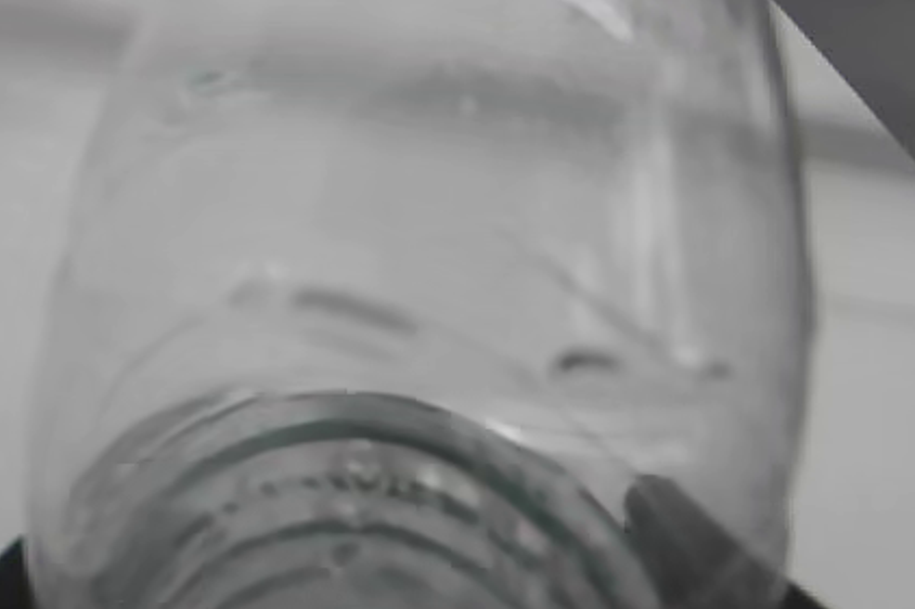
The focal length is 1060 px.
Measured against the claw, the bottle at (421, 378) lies right.
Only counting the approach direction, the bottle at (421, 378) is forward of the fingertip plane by 122 mm.
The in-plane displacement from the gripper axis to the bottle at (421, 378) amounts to 14 mm to the right and 40 mm down.
